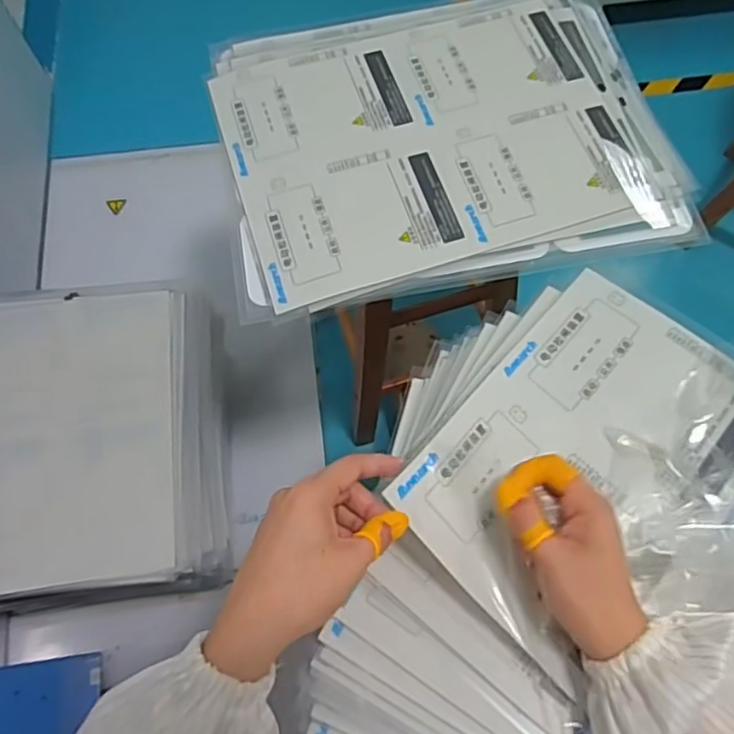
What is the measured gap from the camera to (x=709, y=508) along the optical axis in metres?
0.460

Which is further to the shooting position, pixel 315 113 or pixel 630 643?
pixel 315 113

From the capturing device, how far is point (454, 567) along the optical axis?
0.438 meters

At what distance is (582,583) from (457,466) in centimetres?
11.3

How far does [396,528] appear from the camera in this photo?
0.422 metres

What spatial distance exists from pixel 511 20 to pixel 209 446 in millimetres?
674

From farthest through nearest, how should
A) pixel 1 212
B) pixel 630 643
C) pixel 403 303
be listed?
1. pixel 1 212
2. pixel 403 303
3. pixel 630 643

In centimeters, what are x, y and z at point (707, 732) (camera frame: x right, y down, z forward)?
(18.6, 19.8, 36.4)

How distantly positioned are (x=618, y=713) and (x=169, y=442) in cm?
65.7

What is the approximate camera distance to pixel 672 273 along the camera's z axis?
1.335m

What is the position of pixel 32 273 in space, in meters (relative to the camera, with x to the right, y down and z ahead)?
(-0.668, -0.191, 1.318)

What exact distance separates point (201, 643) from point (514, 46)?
61.4 cm

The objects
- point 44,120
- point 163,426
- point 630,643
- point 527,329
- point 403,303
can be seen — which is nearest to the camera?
point 630,643

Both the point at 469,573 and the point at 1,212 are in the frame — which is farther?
the point at 1,212

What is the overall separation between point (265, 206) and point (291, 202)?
0.024m

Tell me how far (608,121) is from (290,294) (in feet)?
1.177

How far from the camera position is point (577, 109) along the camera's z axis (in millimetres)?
620

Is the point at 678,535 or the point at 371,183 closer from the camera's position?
the point at 678,535

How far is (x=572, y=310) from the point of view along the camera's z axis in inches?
21.18

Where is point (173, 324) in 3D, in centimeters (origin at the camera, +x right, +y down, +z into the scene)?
(-27.6, -6.3, 94.3)

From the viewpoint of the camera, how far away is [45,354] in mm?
923

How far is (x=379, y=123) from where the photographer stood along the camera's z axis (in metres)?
0.621

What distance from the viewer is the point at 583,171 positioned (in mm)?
593
